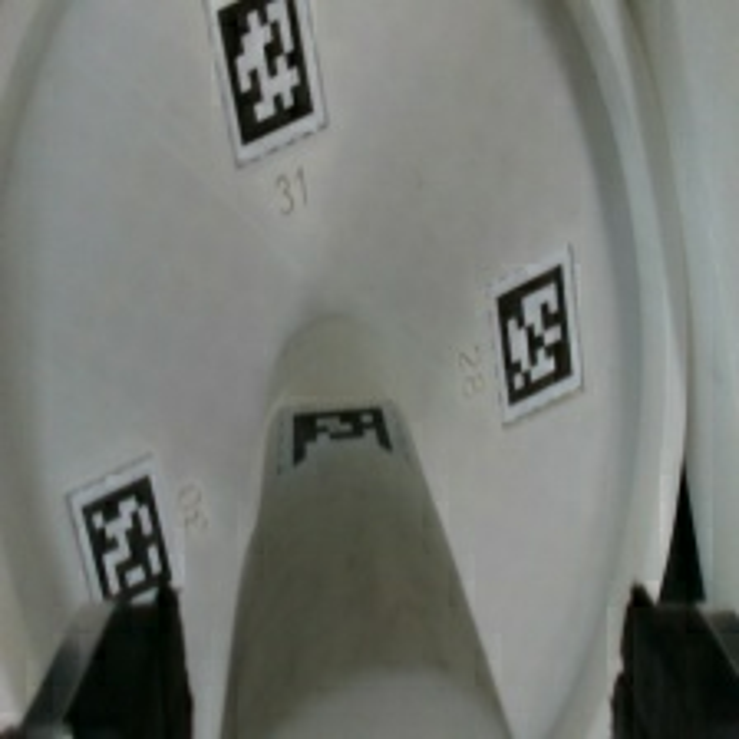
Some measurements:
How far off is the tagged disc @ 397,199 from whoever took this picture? 14.6 centimeters.
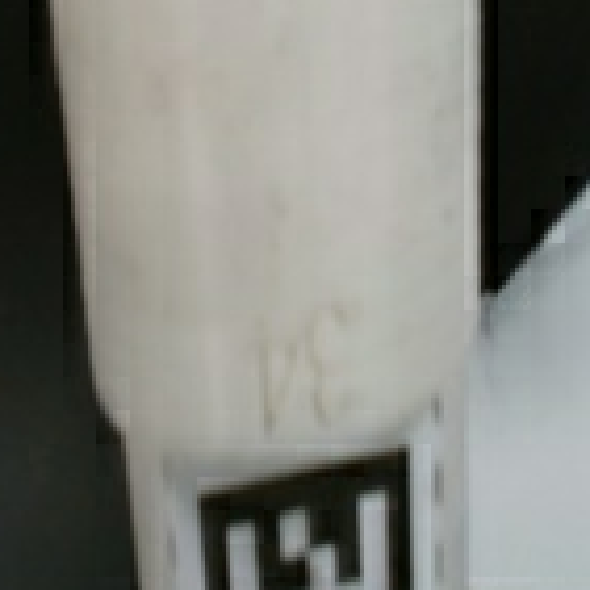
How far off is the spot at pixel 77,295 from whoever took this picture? 9.8 centimeters.
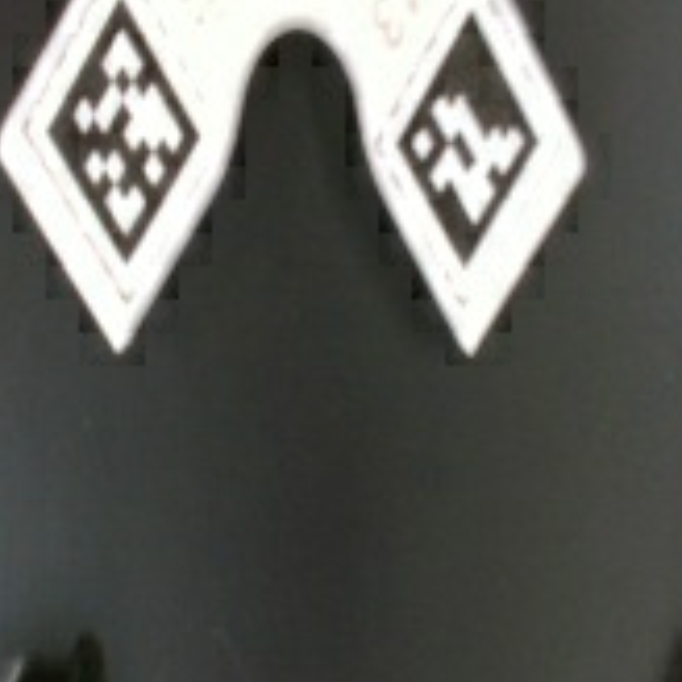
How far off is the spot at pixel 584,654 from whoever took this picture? 15.0 centimeters.
